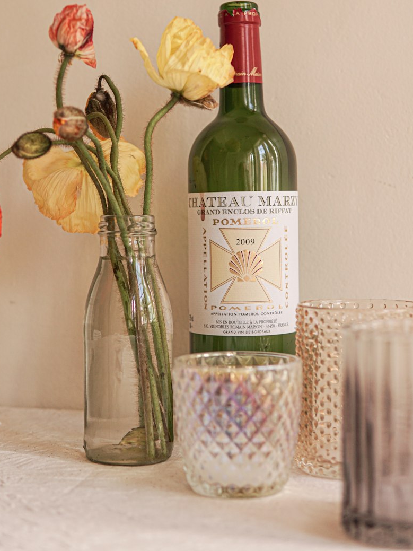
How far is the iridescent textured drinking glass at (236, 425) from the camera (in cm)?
50.9
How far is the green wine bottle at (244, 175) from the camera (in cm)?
65.3
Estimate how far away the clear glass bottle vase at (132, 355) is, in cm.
63.1
